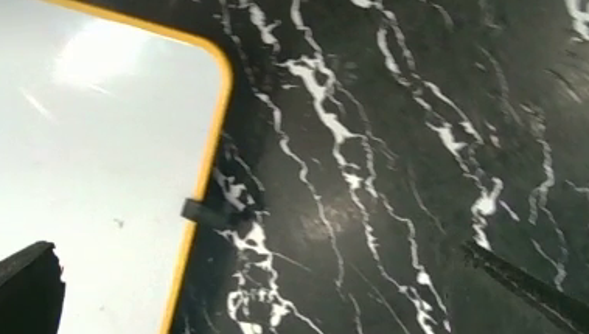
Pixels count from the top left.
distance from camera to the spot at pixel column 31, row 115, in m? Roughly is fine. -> 0.43 m
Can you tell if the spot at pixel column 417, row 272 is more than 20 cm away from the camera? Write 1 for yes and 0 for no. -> 1
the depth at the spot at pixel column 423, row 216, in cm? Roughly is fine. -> 38 cm
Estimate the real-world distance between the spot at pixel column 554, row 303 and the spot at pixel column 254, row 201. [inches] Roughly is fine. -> 14 in
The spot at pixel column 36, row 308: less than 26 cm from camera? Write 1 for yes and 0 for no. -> 1
